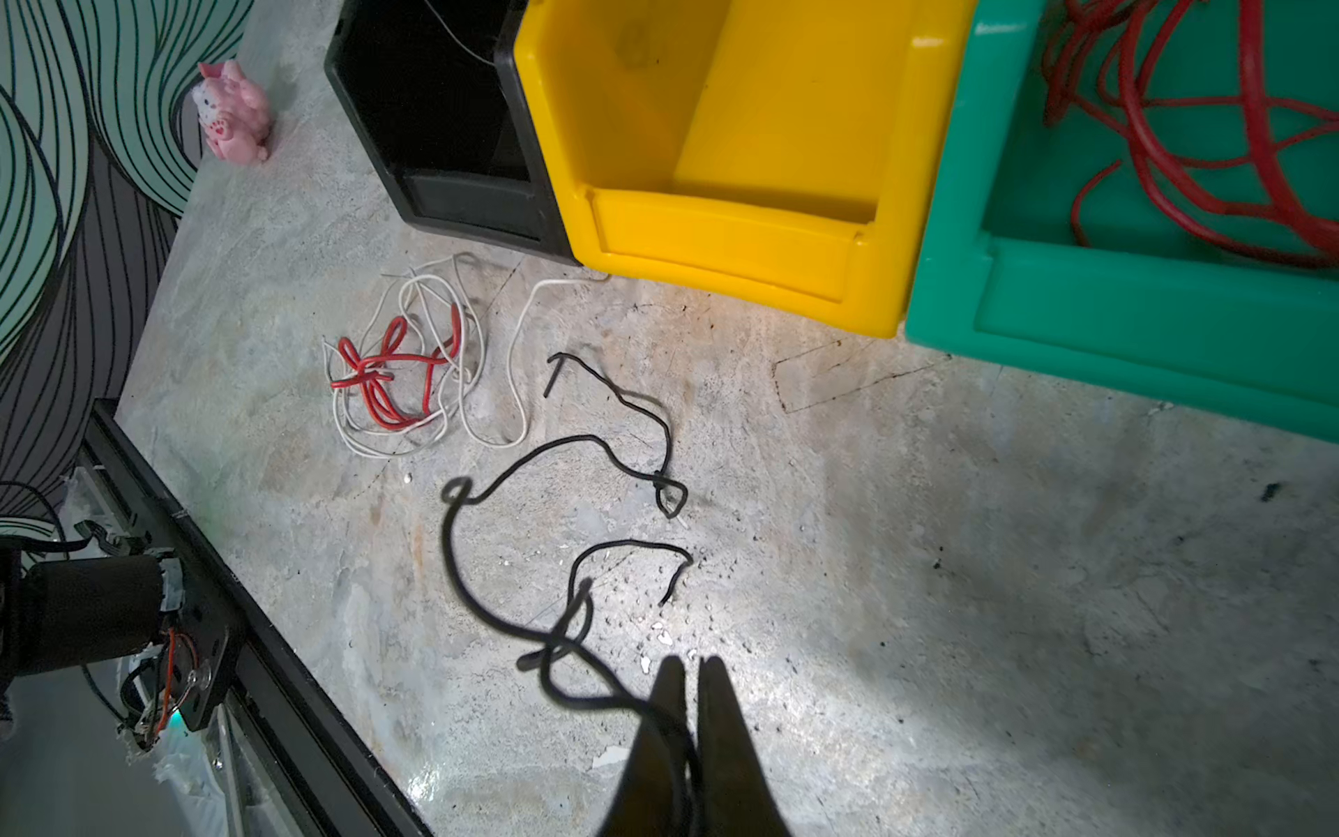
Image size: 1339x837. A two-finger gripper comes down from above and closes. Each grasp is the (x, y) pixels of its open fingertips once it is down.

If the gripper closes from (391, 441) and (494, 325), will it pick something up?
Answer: Yes

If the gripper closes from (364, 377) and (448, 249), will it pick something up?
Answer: No

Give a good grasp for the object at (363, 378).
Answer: [[414, 454], [447, 319]]

